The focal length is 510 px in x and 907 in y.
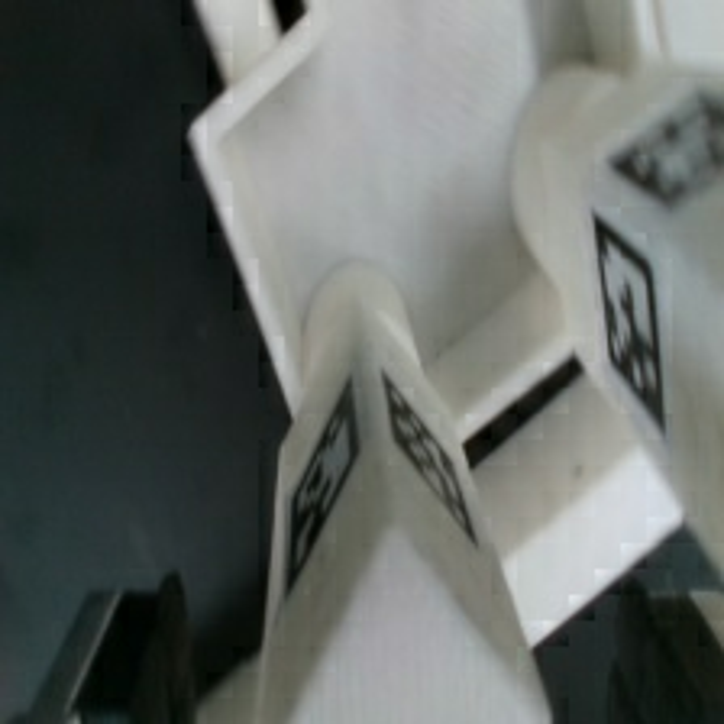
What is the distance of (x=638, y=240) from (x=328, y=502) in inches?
2.46

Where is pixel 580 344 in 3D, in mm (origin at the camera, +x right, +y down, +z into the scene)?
(55, -2, 133)

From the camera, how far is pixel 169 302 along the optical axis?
0.15 m

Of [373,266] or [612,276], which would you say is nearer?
[612,276]

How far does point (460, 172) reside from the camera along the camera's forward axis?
151 millimetres

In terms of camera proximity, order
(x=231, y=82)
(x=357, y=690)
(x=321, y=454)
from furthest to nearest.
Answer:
(x=231, y=82), (x=321, y=454), (x=357, y=690)

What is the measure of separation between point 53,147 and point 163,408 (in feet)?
0.17

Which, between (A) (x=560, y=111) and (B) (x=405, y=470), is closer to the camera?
(B) (x=405, y=470)

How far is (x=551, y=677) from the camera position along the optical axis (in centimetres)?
19.6

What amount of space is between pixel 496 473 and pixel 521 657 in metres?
0.09

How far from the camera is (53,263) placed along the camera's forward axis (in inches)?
5.70

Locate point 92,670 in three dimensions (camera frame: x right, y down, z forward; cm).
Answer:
(-3.7, 2.4, 6.9)

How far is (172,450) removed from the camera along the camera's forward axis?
16.1cm

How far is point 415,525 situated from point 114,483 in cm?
12.3

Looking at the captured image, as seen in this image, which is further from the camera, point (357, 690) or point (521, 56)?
point (521, 56)

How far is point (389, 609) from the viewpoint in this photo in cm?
6.9

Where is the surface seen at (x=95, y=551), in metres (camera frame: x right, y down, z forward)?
(-0.088, 0.035, 0.165)

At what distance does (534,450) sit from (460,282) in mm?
39

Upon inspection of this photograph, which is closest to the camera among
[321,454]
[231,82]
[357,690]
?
[357,690]

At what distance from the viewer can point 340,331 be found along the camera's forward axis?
0.423 ft

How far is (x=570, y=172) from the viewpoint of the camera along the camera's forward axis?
11.8 centimetres

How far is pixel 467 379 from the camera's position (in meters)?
0.15

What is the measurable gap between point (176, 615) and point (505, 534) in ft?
0.33
